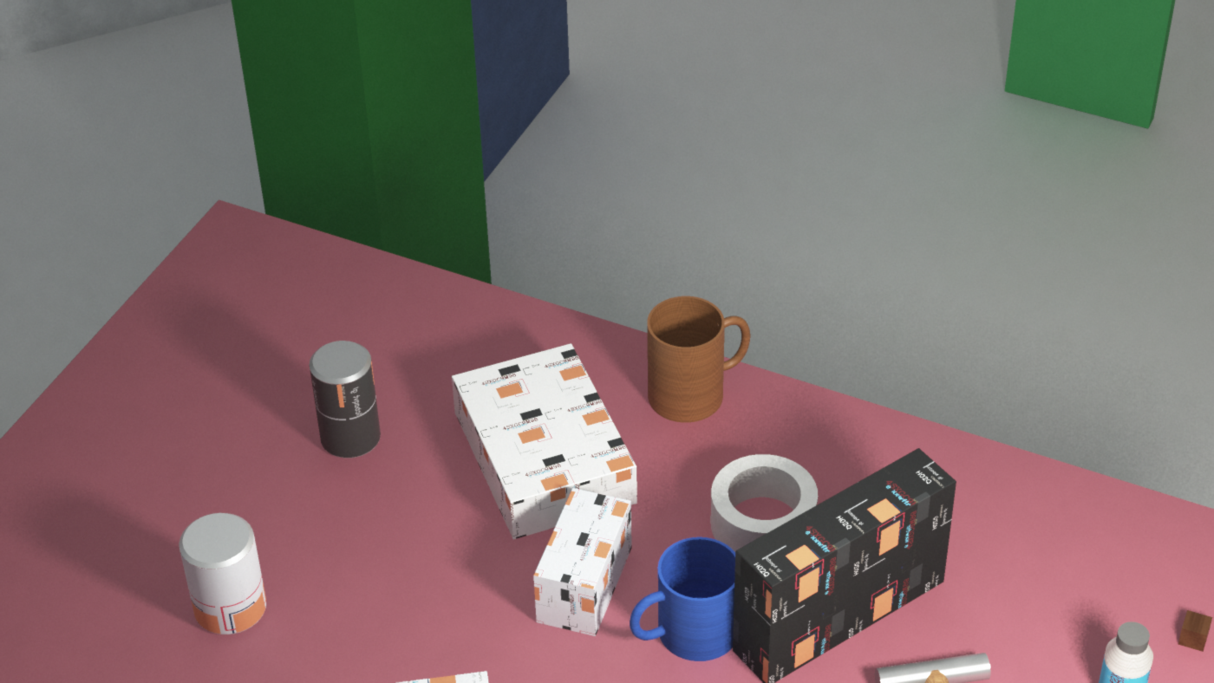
From the box seen at (583, 562) to the mug seen at (688, 616) it is 0.4 ft.
The depth of the can seen at (223, 573) is 7.4 ft.
Taking depth into account, the block seen at (1195, 630) and the can seen at (223, 573) are 3.2 ft apart.
Going straight from pixel (813, 640) to pixel (766, 125) covers 7.0 ft.
Relative to the camera, the mug seen at (688, 616) sits at a depth of 7.4 ft.
The block seen at (1195, 630) appears at a camera distance of 7.5 ft.
Of pixel (1086, 439) and the box seen at (583, 562), nearest the camera position is the box seen at (583, 562).
